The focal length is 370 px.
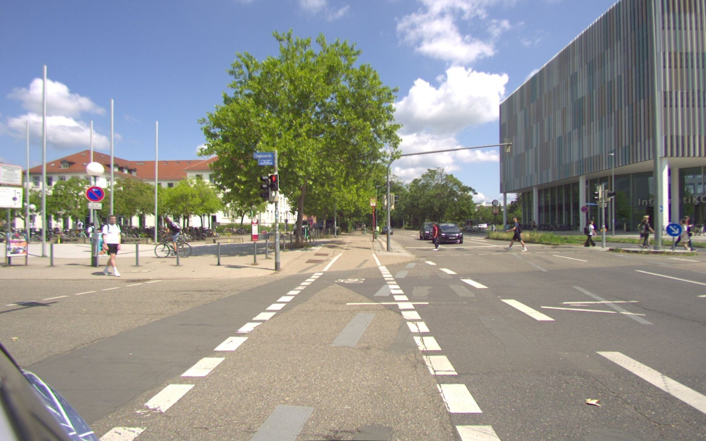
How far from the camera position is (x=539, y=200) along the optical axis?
74900 millimetres

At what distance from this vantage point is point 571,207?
2476 inches

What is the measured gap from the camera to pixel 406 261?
577 inches

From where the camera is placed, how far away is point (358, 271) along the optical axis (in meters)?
11.4

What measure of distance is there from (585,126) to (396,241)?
4164cm

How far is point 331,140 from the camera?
61.0 feet

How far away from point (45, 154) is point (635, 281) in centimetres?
2583

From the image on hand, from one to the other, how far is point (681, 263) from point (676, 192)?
46353 mm

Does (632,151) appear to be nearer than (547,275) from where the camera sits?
No

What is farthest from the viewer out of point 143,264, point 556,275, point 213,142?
point 213,142

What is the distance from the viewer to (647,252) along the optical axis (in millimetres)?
15274

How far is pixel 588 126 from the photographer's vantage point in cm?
5064

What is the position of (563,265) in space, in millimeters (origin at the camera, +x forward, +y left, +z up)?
(11575, -6813, -1417)

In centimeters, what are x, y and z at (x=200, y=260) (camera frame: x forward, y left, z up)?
(1475, 589, -161)

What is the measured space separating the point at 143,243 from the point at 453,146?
25.5 metres

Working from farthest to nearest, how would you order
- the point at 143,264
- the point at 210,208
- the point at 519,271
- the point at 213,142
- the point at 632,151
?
the point at 632,151, the point at 210,208, the point at 213,142, the point at 143,264, the point at 519,271

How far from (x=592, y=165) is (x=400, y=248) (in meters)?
42.2

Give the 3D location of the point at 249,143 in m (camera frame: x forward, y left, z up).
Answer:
(18.48, 4.95, 3.69)

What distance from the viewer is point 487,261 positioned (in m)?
13.4

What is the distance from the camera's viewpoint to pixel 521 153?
235 feet

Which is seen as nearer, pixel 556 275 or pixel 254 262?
pixel 556 275

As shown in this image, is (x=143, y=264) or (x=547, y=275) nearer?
(x=547, y=275)

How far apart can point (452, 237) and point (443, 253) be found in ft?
33.9
